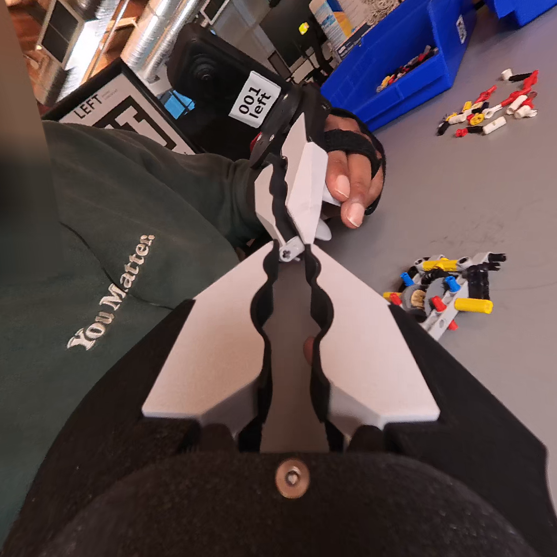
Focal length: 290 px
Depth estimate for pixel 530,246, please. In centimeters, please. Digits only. 16.8
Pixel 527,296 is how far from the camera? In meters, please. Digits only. 0.152
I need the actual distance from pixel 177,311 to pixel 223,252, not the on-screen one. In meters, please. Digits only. 0.285
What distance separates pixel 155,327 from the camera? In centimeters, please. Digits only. 8.7
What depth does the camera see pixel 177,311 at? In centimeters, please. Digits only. 9.3
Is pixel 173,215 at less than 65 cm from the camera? yes
